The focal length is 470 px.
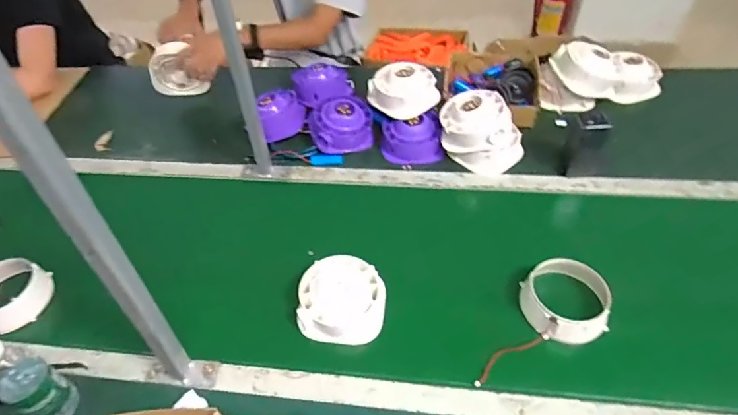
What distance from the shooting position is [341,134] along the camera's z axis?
3.185 ft

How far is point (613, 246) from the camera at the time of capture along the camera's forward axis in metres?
0.904

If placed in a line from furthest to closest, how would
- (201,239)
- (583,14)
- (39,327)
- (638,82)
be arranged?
(583,14) → (201,239) → (638,82) → (39,327)

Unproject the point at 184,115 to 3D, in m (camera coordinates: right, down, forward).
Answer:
(-0.480, -0.241, 1.181)

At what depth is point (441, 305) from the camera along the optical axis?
46.87 inches

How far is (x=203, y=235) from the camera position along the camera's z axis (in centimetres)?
117.0

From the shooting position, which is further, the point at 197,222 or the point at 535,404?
the point at 197,222

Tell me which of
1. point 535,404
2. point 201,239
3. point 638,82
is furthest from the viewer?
point 201,239

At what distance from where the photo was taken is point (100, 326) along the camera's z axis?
81.4 cm

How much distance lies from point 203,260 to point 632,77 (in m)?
1.105

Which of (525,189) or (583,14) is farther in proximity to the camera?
(583,14)

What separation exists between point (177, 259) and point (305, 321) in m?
0.562

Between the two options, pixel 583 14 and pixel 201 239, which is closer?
pixel 201 239

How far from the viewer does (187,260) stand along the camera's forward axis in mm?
1156

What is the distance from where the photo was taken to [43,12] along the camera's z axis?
47.32 inches

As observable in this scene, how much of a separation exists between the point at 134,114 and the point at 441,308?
93.7 cm

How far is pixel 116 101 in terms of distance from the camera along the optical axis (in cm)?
123.2

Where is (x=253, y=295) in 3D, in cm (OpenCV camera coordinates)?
(-31.2, 23.5, 125.2)

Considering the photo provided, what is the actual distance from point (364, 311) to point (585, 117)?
21.88 inches

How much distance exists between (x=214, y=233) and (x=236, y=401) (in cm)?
60.7

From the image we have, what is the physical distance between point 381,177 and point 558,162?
35.0 cm

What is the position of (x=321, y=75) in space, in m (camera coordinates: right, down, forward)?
(-0.112, -0.308, 1.066)

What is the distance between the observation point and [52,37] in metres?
1.199
